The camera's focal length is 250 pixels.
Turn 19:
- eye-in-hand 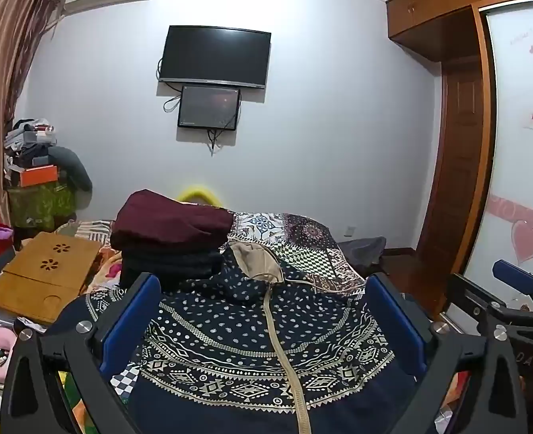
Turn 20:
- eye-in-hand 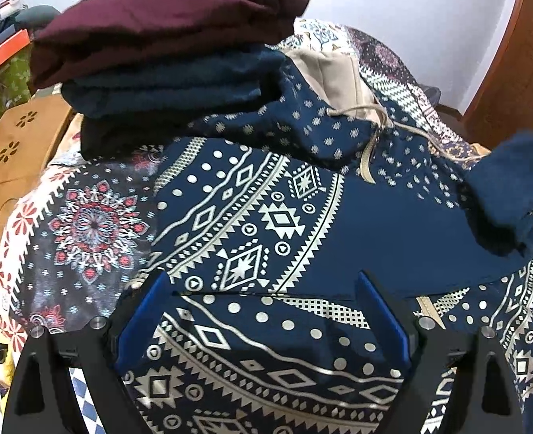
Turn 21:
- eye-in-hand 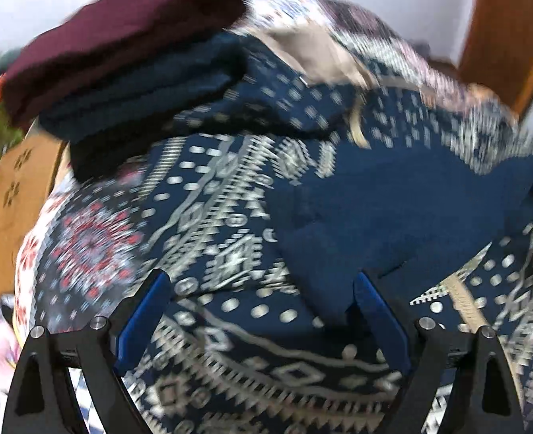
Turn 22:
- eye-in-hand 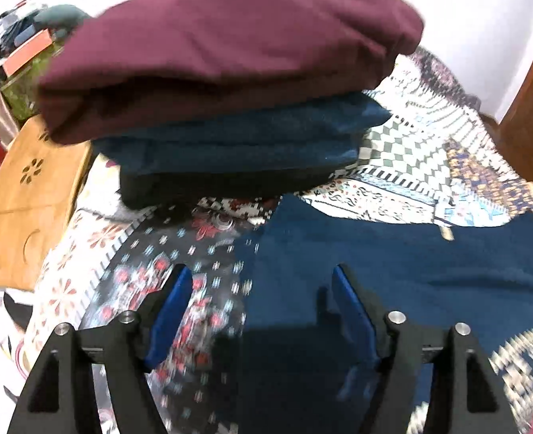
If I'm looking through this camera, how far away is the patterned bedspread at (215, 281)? 0.20 meters.
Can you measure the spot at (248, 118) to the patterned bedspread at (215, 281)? 0.13 meters.
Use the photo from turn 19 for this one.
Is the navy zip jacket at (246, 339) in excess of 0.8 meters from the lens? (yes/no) No.
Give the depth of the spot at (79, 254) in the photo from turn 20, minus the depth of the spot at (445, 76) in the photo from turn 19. -1.35 meters.
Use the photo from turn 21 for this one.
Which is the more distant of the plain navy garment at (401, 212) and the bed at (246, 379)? The plain navy garment.
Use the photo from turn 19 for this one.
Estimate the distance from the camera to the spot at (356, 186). 1.83 meters.
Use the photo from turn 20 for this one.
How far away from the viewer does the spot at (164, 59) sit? 0.17 meters.
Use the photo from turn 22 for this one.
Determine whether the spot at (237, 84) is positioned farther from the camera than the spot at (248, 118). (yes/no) No.
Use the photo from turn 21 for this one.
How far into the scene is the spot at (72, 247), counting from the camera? 0.18 meters.
